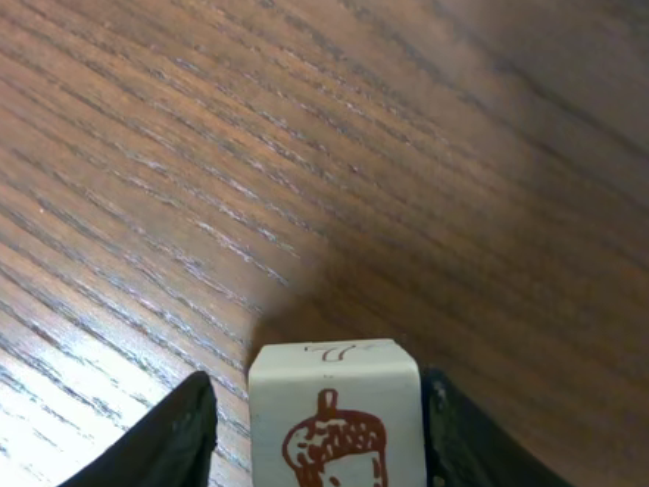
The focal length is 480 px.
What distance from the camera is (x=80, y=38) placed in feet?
0.378

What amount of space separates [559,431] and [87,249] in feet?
0.398

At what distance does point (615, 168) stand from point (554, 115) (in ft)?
0.065

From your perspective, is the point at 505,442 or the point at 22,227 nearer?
the point at 505,442

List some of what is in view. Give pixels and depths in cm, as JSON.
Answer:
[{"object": "red acorn drawing", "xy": [334, 414], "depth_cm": 9.0}]

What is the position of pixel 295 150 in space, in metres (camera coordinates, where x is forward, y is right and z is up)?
(0.116, -0.007, 0.023)

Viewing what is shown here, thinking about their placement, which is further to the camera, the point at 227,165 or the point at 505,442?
the point at 227,165

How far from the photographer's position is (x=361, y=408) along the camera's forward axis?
0.295 feet

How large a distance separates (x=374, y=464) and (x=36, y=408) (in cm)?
8.1

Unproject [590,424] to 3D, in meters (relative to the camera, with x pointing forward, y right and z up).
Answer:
(0.116, 0.063, -0.043)

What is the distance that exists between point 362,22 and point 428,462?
0.100 m

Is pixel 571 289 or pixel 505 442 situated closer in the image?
pixel 505 442

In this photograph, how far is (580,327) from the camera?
0.116 m

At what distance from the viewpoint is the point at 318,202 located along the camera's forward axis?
116 mm

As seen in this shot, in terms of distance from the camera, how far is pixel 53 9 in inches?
4.54

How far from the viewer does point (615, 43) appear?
0.392 ft

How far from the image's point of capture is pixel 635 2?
0.394 feet

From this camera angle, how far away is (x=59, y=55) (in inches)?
4.53
